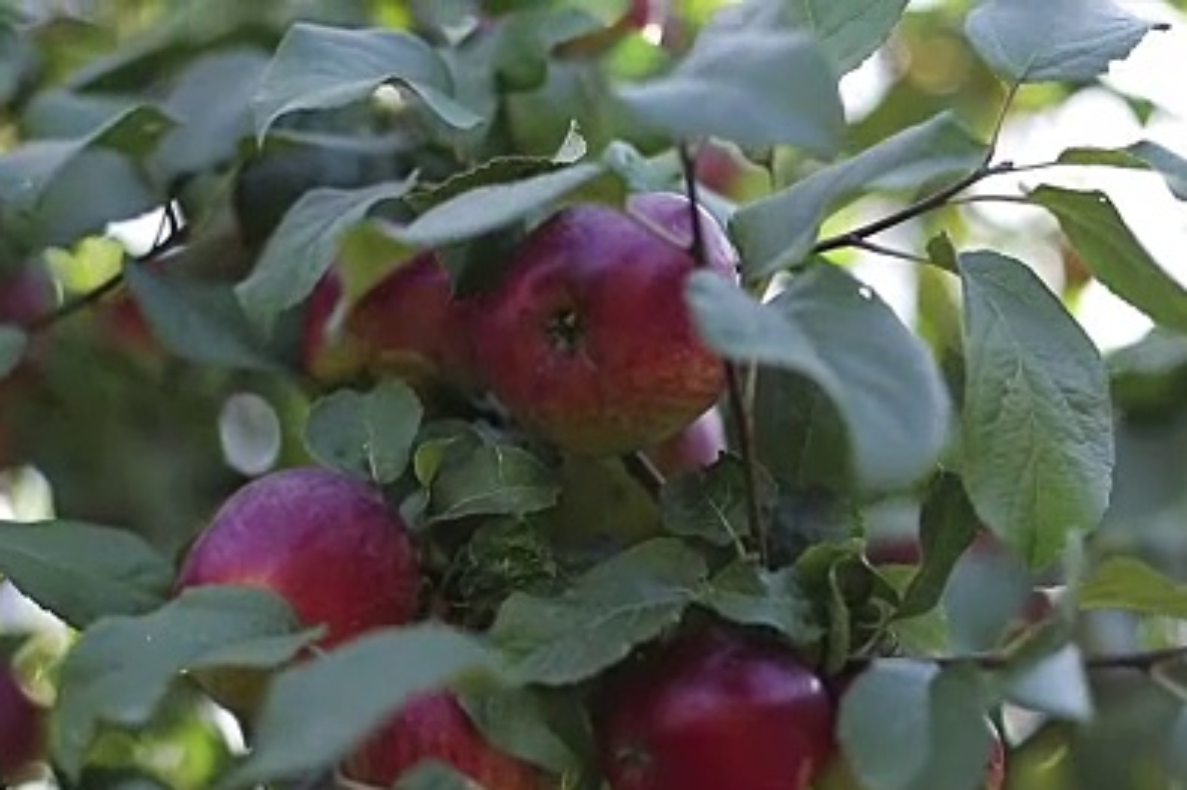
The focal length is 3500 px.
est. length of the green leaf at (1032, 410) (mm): 80
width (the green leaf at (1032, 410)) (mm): 38
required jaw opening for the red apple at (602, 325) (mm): 68
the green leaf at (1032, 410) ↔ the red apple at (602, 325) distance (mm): 117
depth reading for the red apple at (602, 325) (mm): 942
